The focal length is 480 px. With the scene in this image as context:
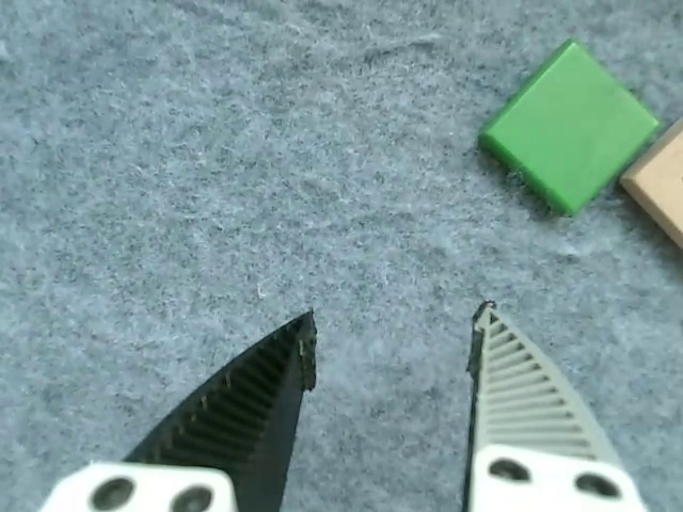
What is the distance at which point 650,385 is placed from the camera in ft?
0.491

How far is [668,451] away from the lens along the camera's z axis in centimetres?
15.2

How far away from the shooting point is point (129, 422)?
0.521 ft

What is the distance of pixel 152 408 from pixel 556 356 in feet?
0.426

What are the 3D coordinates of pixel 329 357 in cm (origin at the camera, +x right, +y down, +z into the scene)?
(-0.4, 3.2, 15.3)

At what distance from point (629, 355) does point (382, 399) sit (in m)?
0.077

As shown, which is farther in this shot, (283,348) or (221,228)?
(221,228)

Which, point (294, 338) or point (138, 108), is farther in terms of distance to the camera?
point (138, 108)

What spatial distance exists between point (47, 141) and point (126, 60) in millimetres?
35

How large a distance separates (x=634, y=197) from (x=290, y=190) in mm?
101

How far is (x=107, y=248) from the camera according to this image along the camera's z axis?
0.152m

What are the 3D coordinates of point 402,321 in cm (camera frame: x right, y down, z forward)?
(1.9, 2.0, 15.0)

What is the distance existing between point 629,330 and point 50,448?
190mm

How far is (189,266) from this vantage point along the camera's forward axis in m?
0.152

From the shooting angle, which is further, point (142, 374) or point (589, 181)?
point (142, 374)

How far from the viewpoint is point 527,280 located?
0.147 meters

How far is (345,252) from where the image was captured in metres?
0.149

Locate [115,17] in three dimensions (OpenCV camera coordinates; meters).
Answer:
(-0.067, -0.071, 0.144)

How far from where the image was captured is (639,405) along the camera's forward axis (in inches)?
5.92

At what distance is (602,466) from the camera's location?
7.5cm

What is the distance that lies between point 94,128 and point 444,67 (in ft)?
0.351
